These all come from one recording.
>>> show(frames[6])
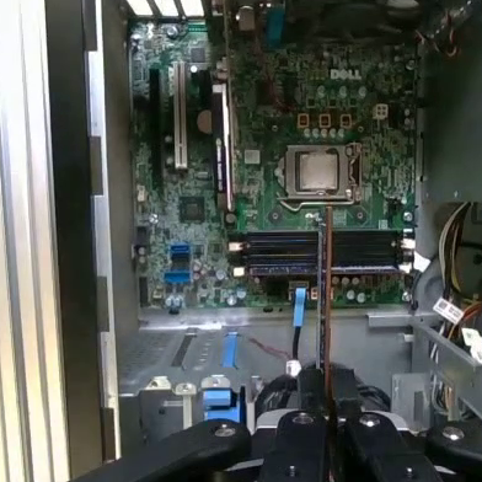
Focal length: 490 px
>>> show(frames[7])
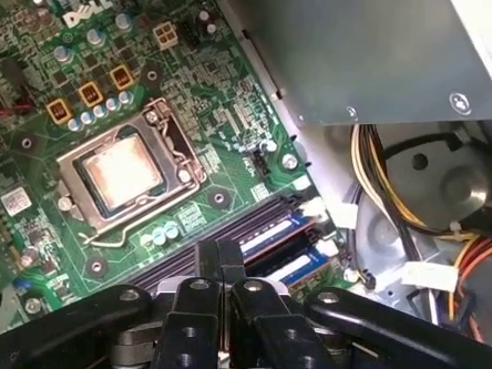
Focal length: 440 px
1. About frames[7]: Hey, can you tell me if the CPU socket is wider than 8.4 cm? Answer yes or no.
no
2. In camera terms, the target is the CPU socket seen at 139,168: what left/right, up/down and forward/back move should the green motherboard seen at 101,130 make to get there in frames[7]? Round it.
right by 2 cm, down by 2 cm, back by 0 cm
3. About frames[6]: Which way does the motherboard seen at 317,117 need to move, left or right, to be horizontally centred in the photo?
left
